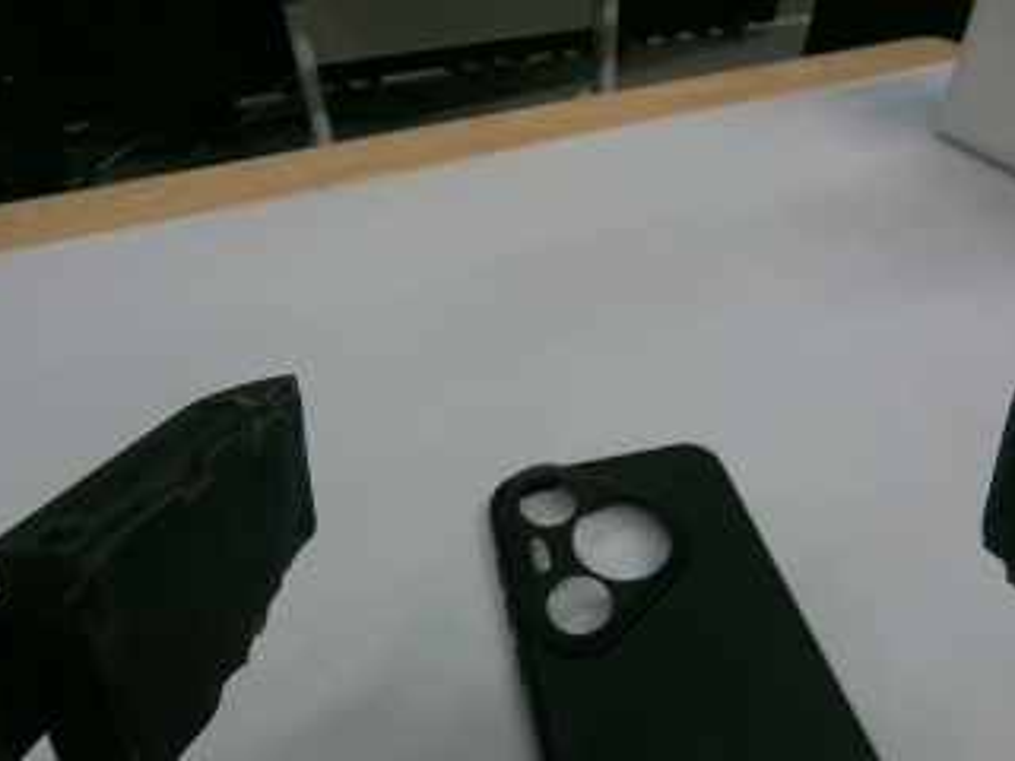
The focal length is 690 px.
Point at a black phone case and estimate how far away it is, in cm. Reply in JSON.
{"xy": [699, 680], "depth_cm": 16.8}
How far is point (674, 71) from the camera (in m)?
2.166
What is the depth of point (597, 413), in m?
0.249
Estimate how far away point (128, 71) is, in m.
1.502
